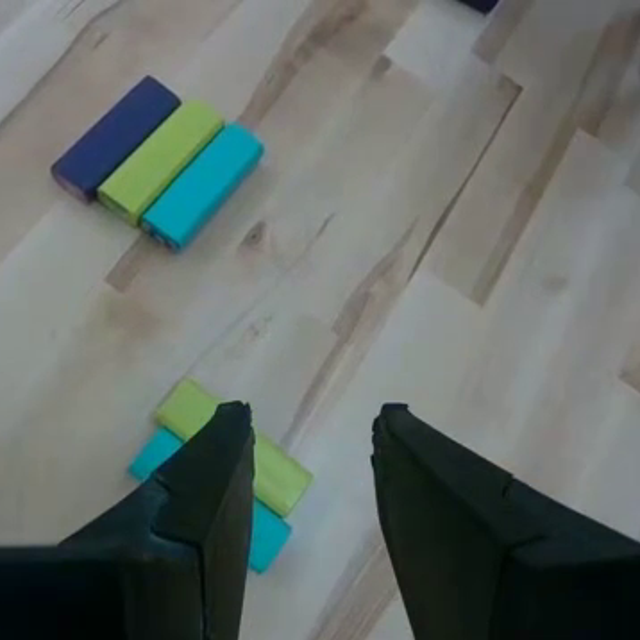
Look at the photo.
To get to the cyan block at 224,163 in this view, which way must the purple block at 127,124 slide, left or right?
A) left
B) right
B
in the photo, which way should the gripper shift sideways to get in line with the yellow-green block at 172,145?
A) left
B) right
A
Which vertical direction in the image takes the gripper toward the yellow-green block at 172,145, down or up?
A) up
B) down
A
